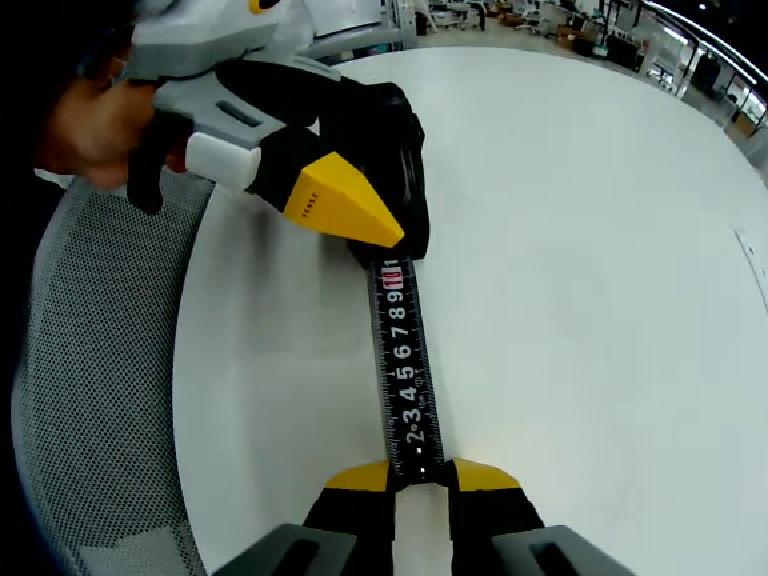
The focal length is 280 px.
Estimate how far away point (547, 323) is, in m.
0.14
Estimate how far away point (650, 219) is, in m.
0.16
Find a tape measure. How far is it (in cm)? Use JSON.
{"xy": [414, 442], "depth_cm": 11.3}
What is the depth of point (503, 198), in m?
0.17
